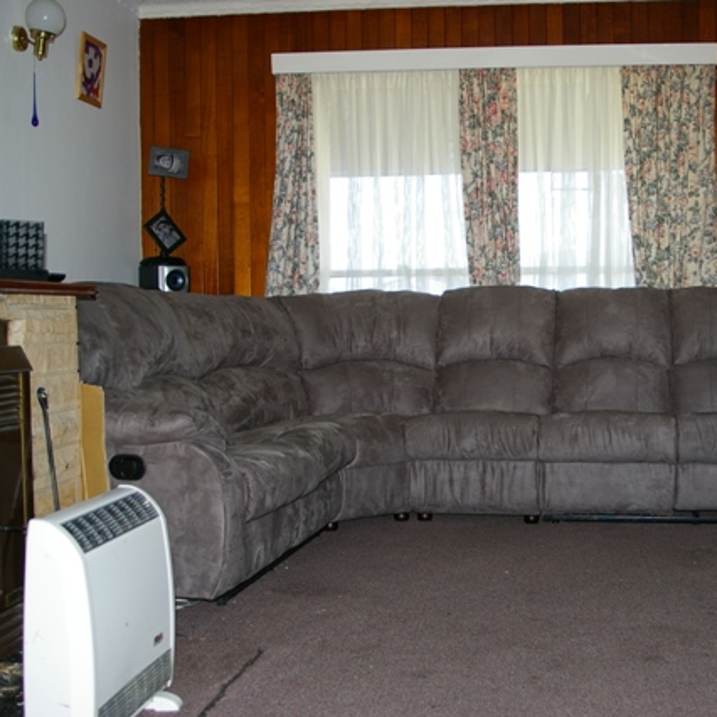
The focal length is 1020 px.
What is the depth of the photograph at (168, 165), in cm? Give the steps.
Edge pixels: (148, 162), (189, 162)
Actual span: about 21.0 cm
Span in the image = 189 - 148 = 41 px
Distance = focal length * actual span / span in the image = 1020 * 21.0 / 41 = 522.4 cm
